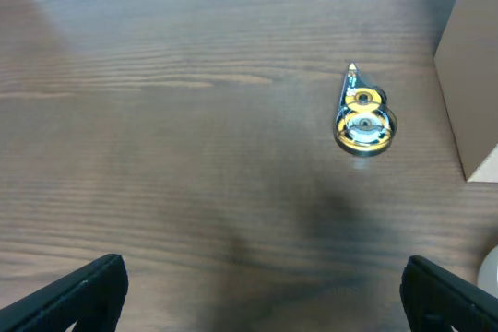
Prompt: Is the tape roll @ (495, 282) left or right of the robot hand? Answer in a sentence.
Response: Pretty sure it's right.

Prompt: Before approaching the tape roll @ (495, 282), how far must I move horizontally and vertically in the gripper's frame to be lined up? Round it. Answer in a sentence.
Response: It's 12 cm right and 5 cm down in the gripper's frame.

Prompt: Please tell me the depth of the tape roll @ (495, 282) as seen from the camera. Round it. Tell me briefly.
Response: Looks like 15 cm.

